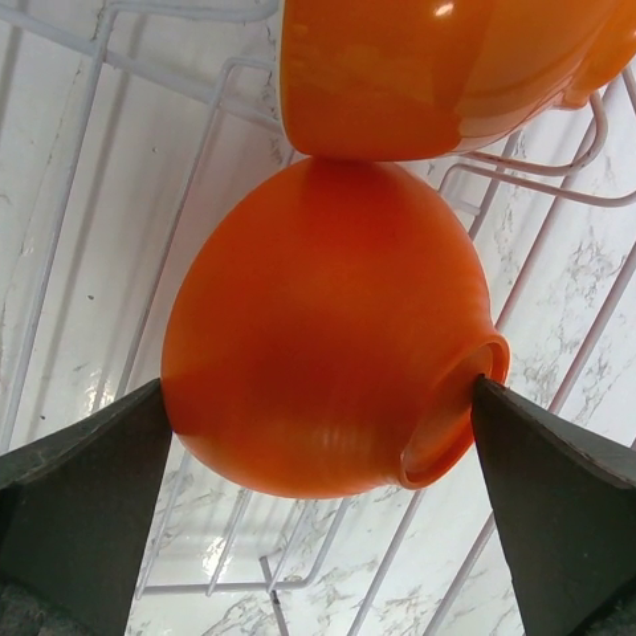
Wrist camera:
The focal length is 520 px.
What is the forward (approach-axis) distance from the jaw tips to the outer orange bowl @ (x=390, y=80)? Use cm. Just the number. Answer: 0.6
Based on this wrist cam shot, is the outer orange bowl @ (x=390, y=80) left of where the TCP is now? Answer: No
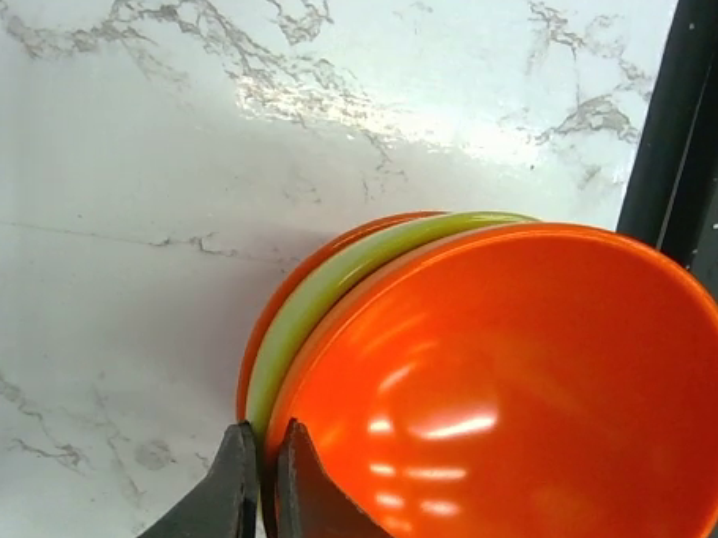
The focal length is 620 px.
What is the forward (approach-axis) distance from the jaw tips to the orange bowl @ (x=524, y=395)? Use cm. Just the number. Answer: 2.8
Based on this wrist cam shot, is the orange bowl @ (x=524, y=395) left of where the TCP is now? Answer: No
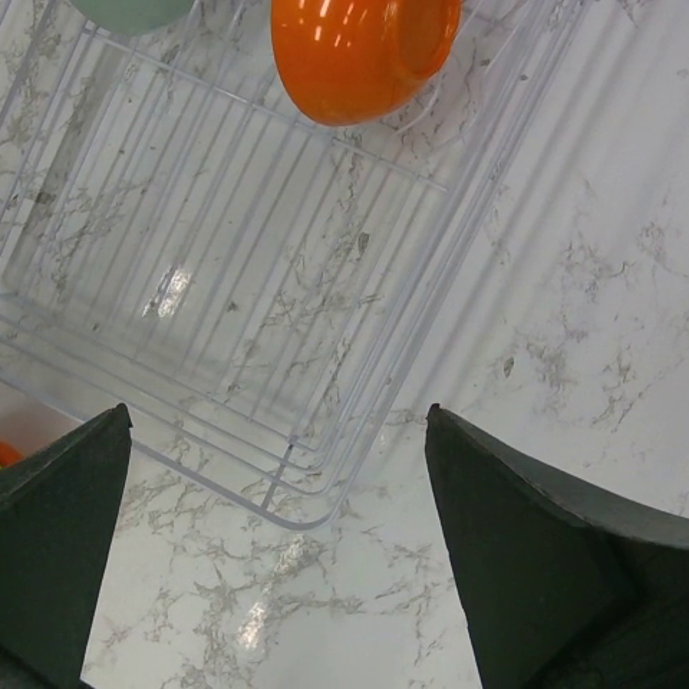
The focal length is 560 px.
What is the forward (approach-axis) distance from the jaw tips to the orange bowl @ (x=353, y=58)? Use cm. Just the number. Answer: 20.9
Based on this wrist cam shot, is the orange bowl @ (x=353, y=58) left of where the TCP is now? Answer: No
